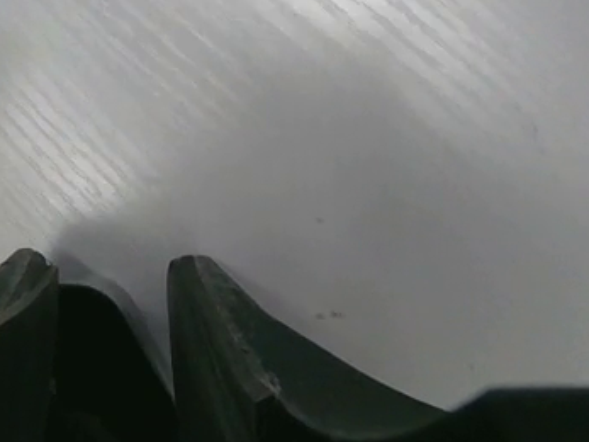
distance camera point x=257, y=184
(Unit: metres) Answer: The camera is 0.15 metres from point x=257, y=184.
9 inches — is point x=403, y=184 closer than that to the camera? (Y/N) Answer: Y
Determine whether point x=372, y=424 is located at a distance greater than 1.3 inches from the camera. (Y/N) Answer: Y
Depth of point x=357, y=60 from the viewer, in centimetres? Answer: Approximately 14 centimetres.
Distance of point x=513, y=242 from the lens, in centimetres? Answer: Estimated at 15 centimetres.
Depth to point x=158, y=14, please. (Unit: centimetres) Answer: About 14 centimetres.
